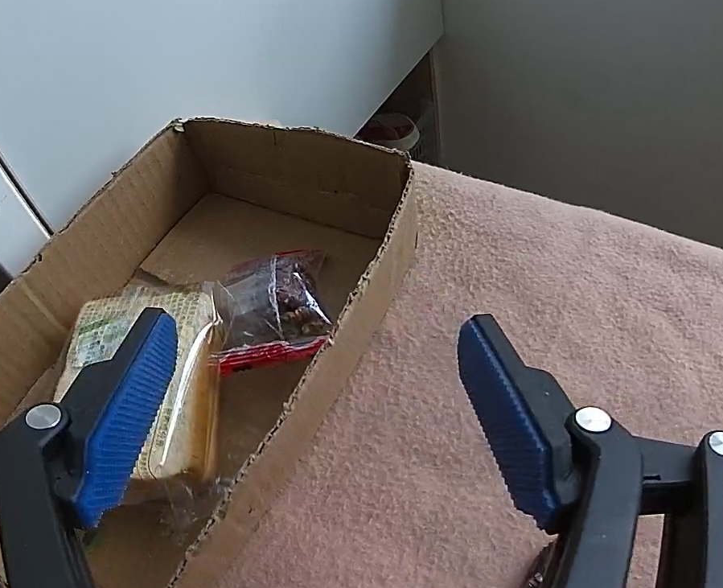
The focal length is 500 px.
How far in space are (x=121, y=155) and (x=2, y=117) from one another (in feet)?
0.32

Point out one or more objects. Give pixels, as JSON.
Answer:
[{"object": "open cardboard box", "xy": [384, 277]}, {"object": "wrapped bread pack", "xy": [181, 391]}]

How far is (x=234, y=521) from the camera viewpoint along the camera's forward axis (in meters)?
0.16

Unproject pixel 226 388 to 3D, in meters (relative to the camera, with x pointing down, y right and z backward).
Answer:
(0.049, -0.066, -0.239)

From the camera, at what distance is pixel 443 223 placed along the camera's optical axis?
0.947 feet

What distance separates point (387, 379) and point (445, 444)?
0.04 metres

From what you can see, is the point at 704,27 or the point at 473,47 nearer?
the point at 704,27

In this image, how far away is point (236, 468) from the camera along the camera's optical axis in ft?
0.70

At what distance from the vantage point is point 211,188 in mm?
327

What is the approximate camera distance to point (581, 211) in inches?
11.00

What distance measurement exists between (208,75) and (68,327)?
218 millimetres

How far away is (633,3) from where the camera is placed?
1.626ft

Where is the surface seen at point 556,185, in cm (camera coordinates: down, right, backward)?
(-17.5, 34.5, -80.4)

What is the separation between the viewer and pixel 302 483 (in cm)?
21.2

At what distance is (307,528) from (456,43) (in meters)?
0.71

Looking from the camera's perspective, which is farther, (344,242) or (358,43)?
(358,43)

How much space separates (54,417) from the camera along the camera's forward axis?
0.243ft

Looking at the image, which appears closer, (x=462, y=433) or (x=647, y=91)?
(x=462, y=433)
